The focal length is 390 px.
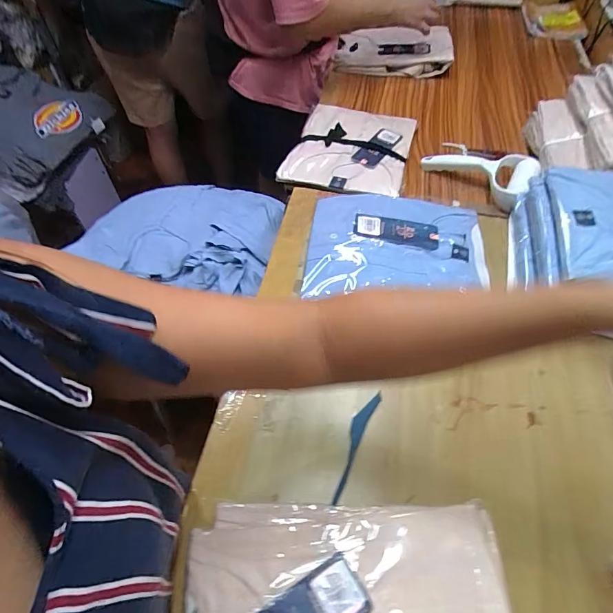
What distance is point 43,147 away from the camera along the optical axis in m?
1.325

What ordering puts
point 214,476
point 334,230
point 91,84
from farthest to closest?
point 91,84 → point 334,230 → point 214,476

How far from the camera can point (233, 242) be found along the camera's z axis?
0.733 metres

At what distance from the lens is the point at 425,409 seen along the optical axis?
0.441 meters

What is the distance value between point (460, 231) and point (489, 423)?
0.908 feet

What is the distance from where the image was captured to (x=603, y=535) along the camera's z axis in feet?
1.247

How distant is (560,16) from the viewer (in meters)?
1.065

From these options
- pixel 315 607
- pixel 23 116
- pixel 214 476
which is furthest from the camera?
pixel 23 116

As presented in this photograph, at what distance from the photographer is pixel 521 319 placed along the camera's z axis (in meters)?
0.241

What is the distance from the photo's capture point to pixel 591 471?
416 millimetres

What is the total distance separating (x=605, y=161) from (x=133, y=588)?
73.0cm

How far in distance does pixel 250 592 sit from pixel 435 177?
0.673 m

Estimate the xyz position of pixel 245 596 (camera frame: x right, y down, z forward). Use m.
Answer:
(-0.049, 0.232, 0.313)

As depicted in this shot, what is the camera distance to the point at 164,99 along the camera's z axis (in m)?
1.436

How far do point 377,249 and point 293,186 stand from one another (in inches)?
8.41

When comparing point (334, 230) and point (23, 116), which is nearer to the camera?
point (334, 230)

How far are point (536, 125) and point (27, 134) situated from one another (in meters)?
1.537

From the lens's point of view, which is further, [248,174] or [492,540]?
[248,174]

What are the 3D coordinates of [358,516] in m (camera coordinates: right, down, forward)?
(0.047, 0.188, 0.350)

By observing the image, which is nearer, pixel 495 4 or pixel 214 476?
pixel 214 476

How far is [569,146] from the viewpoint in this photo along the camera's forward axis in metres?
0.657

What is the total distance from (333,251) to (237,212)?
383mm

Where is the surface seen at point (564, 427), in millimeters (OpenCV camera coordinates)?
(290, 136, 440)
